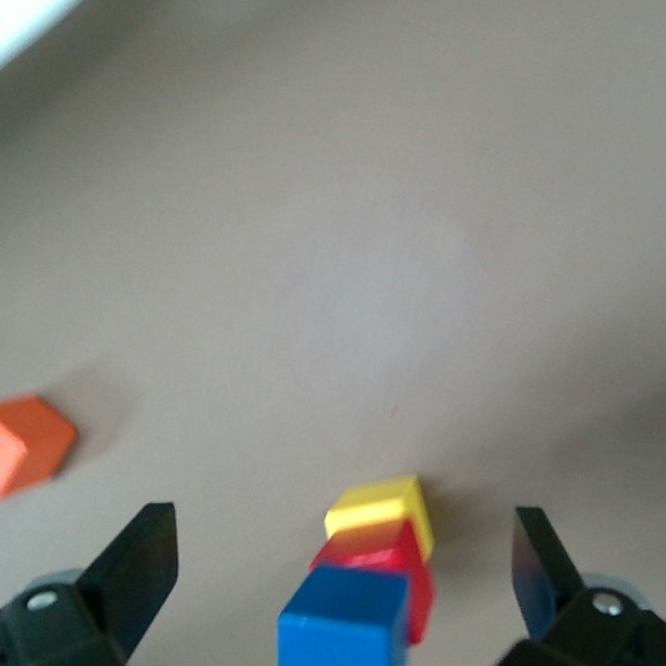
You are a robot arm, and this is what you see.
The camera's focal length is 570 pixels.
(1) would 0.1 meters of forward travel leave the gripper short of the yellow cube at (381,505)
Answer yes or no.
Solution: yes
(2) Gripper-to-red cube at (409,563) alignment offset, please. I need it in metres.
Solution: 0.023 meters to the right; 0.086 meters down
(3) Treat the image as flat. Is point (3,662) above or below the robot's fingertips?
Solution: below
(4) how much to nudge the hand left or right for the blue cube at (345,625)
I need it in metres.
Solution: 0.007 meters to the left
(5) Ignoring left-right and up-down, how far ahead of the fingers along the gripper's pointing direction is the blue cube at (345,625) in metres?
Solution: 0.066 meters
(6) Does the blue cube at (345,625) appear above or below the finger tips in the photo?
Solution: below
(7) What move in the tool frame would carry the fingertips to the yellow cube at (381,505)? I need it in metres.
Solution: 0.008 meters to the right; 0.071 meters down; 0.162 meters forward
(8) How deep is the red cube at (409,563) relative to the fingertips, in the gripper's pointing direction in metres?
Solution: 0.125 meters
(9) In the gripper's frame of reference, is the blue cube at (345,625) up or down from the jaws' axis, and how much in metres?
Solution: 0.079 meters down
